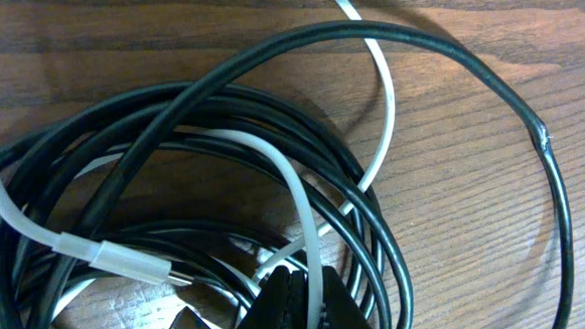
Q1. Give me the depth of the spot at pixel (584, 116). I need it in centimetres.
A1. About 14.0 cm

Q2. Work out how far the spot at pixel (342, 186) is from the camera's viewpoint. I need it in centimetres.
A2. About 9.9 cm

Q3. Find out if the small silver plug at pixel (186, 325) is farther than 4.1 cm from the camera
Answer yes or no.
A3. Yes

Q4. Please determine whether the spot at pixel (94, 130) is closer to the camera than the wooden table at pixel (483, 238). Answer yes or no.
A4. Yes

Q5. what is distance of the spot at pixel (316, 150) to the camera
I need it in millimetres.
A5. About 100 mm

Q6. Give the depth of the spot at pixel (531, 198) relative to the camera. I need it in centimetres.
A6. About 14.0 cm

